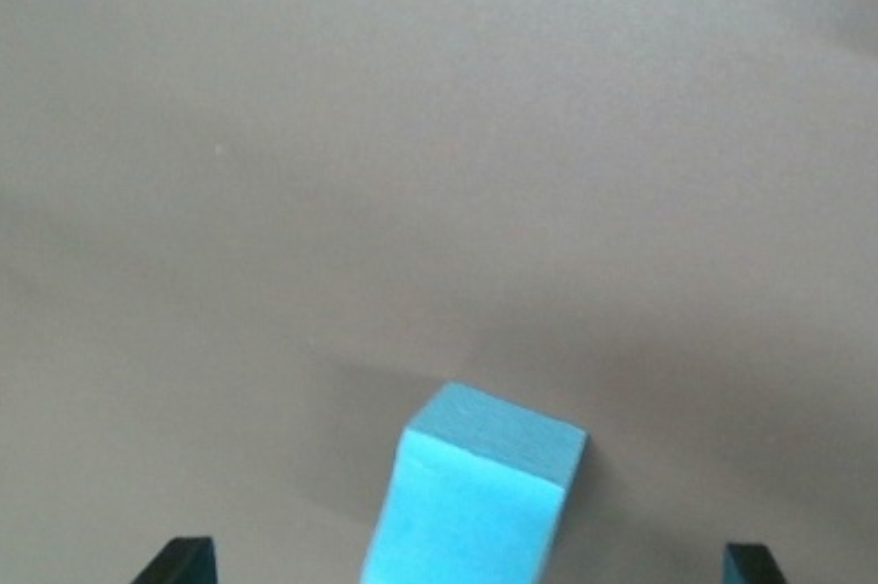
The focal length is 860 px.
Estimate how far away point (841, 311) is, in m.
0.32
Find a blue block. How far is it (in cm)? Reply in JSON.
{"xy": [481, 478], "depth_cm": 29.2}
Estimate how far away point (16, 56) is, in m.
0.37
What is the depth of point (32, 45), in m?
0.36
